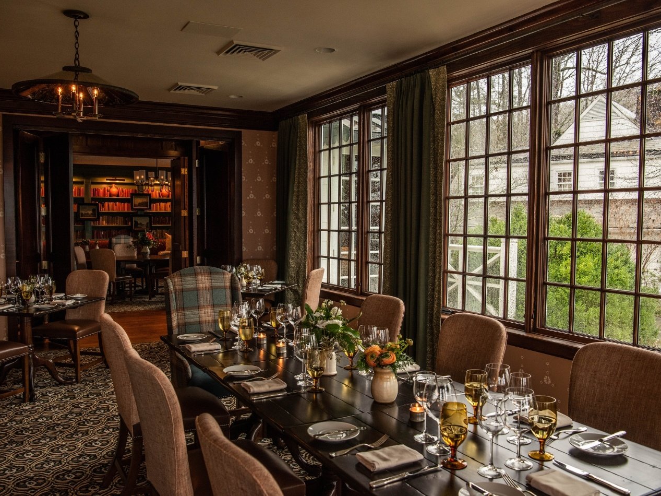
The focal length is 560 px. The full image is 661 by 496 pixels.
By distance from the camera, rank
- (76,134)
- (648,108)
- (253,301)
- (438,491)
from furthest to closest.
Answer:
1. (76,134)
2. (253,301)
3. (648,108)
4. (438,491)

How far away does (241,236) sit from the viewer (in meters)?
7.38

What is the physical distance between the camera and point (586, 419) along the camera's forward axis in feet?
7.30

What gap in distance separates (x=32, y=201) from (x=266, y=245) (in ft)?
9.47

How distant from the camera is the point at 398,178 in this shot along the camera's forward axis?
484 cm

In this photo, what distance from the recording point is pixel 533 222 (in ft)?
12.3

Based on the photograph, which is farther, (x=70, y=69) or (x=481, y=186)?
(x=481, y=186)

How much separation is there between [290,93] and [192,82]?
3.71 ft

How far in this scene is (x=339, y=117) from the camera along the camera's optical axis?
20.4ft

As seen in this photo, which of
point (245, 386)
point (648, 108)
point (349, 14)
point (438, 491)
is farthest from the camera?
point (349, 14)

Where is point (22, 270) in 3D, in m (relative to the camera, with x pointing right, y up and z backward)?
(-3.51, -0.26, -6.32)

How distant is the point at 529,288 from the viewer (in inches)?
148

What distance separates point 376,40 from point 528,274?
7.09 ft

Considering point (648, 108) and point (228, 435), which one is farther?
point (648, 108)

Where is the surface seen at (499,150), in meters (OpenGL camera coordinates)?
(1.26, 0.73, -4.14)

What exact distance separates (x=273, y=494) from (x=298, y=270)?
226 inches

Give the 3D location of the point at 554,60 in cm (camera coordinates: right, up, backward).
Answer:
(149, 124, -368)

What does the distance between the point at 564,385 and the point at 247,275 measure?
3.26 metres

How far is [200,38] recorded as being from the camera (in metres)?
4.37

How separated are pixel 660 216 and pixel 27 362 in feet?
15.2

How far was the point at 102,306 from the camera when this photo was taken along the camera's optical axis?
213 inches

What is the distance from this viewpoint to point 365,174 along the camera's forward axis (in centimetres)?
569

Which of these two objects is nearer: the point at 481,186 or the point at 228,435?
the point at 228,435
